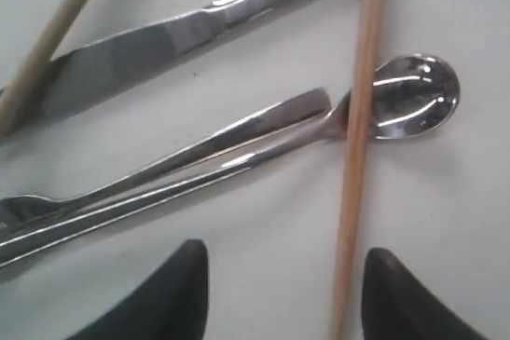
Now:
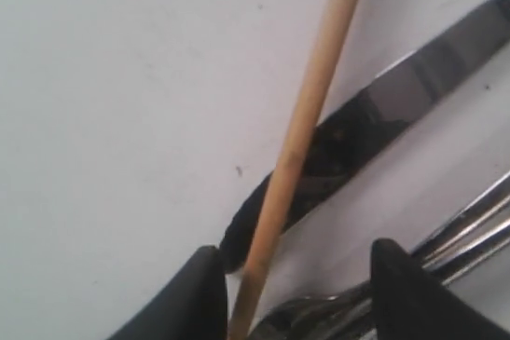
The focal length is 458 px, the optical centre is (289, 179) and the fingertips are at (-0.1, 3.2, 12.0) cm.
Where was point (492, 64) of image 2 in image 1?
[201, 57]
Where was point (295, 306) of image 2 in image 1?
[21, 200]
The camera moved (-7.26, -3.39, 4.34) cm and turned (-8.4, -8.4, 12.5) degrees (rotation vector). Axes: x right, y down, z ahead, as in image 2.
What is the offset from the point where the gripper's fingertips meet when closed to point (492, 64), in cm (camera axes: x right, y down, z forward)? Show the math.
In image 1: (201, 57)
Lens distortion: small
Corrected for the turn = (201, 57) rotated by (8.4, 8.4, -12.5) degrees = (234, 1)
Shift in x = 234 - 492 = -258 px
Pixels from centre = 234 - 289 = -55 px
Depth = (focal length · move right - pixels from centre · move ahead) / shift = (458 · (-7.26) - (-55) · 4.34) / (-258) = (-3325.08 - (-238.7)) / (-258) = -3086.38 / (-258) = 12.0 cm
Right of the camera = (x - centre x) · depth / focal length = (492 - 289) · 12.0 / 458 = 5.3 cm
Down from the camera = (y - centre y) · depth / focal length = (64 - 179) · 12.0 / 458 = -3.0 cm
From the fingertips = (right, down, depth) - fingertips = (5.3, -3.0, 12.0) - (-0.1, 3.2, 12.0) = (5.4, -6.2, 0.0) cm
If I closed now, would that point be between the fingertips? no
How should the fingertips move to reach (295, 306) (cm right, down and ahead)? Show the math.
In image 1: (21, 200)
Lens distortion: small
Corrected for the turn = (21, 200) rotated by (8.4, 8.4, -12.5) degrees = (108, 180)
Shift in x = 108 - 295 = -187 px
Pixels from centre = 108 - 289 = -181 px
Depth = (focal length · move right - pixels from centre · move ahead) / shift = (458 · (-7.26) - (-181) · 4.34) / (-187) = (-3325.08 - (-785.54)) / (-187) = -2539.54 / (-187) = 13.6 cm
Right of the camera = (x - centre x) · depth / focal length = (295 - 289) · 13.6 / 458 = 0.2 cm
Down from the camera = (y - centre y) · depth / focal length = (306 - 179) · 13.6 / 458 = 3.8 cm
From the fingertips = (right, down, depth) - fingertips = (0.2, 3.8, 13.6) - (-0.1, 3.2, 12.0) = (0.3, 0.6, 1.6) cm
If I closed now, would that point be between the fingertips? maybe
